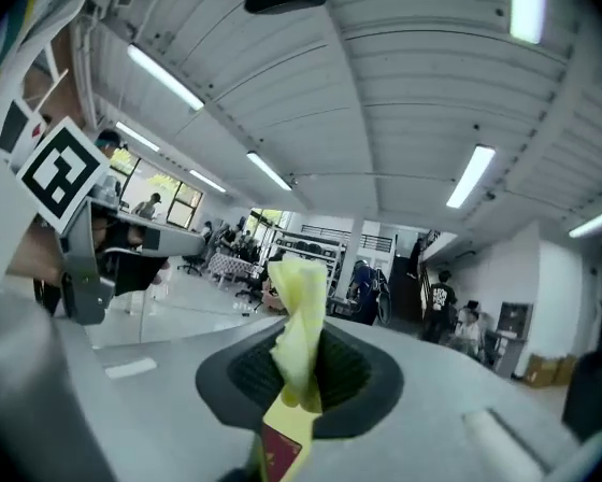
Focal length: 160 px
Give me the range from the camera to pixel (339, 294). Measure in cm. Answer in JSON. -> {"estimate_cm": 339.5}
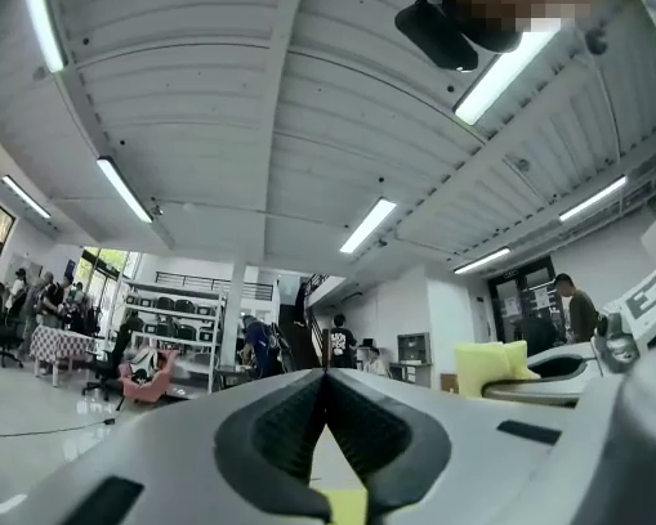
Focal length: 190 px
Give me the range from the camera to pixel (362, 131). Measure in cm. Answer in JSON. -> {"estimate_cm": 158.7}
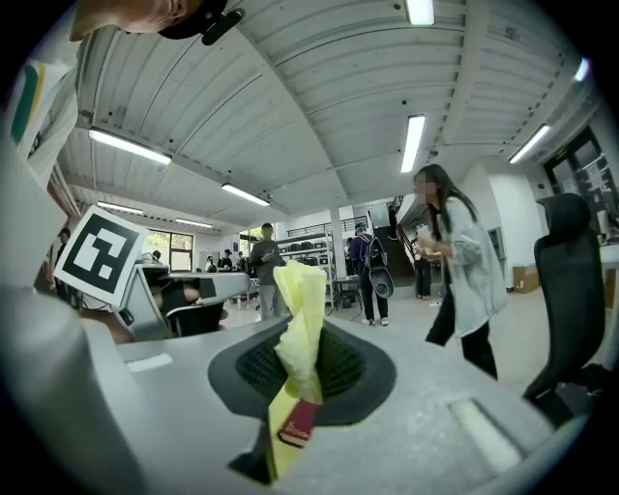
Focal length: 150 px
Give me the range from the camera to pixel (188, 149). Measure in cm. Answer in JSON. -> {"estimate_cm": 162.1}
